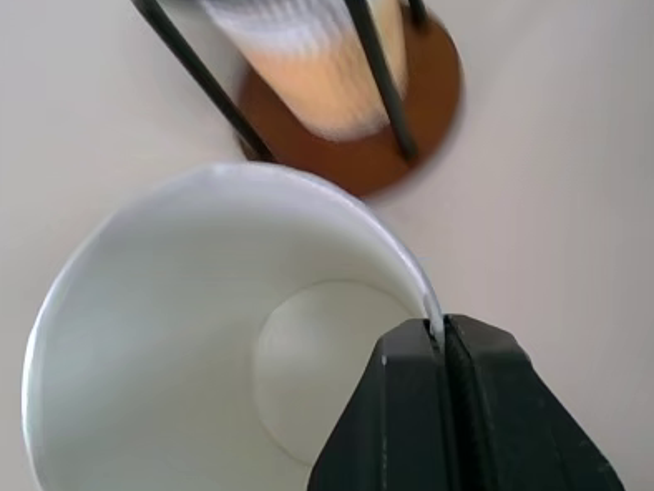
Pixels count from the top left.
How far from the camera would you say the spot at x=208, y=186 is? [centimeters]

Approximately 10.8 cm.

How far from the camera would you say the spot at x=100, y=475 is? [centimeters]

Approximately 10.8 cm.

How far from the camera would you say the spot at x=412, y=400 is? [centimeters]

Approximately 6.8 cm.

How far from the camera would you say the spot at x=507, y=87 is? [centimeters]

Approximately 28.2 cm.

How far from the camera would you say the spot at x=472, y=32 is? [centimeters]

Approximately 29.5 cm.

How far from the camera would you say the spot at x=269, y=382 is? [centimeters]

Approximately 16.8 cm.

